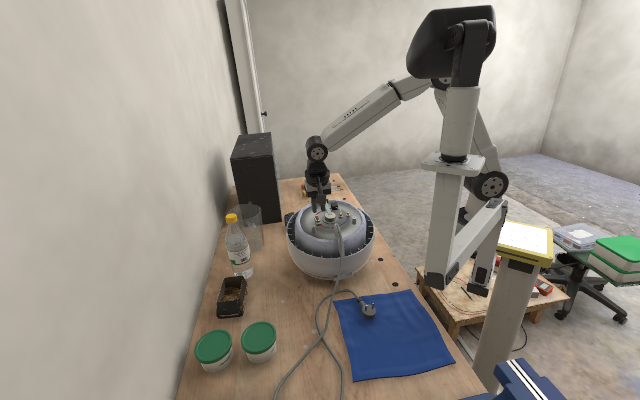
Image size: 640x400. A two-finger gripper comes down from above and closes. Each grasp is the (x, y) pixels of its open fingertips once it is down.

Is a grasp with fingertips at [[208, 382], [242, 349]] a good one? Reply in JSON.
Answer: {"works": false, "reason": "slips"}

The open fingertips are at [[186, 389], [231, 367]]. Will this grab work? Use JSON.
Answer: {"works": false, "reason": "slips"}

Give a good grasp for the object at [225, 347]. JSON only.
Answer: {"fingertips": [[195, 361], [236, 349]]}

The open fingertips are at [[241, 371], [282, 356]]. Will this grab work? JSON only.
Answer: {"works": false, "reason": "slips"}

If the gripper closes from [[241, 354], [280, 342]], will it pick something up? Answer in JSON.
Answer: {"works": true}

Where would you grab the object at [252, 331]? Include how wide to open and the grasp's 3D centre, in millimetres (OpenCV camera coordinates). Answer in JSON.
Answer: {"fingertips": [[241, 352], [279, 338]], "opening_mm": 90, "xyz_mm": [-138, 338, 656]}

